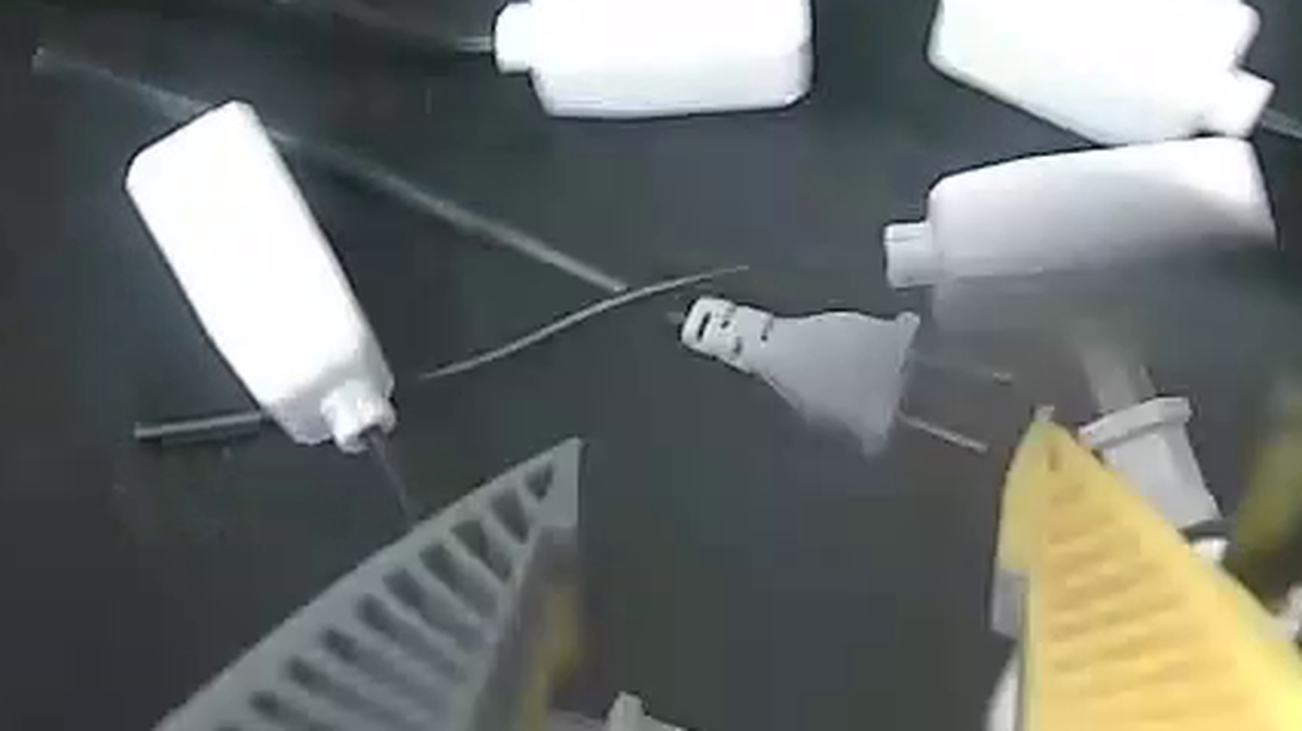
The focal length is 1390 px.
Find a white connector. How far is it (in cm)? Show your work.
Location: (838, 365)
Edges: (683, 341), (901, 385)
Size in pixels = √((901 − 683)² + (385 − 341)²) = 222 px
Physical size ≈ 3.7 cm
Depth = focal length × physical size ÷ size in pixels = 1390 × 3.7 ÷ 222 = 23.2 cm
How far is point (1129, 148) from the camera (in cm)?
22.3
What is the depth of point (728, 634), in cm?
21.5
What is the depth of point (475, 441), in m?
0.230
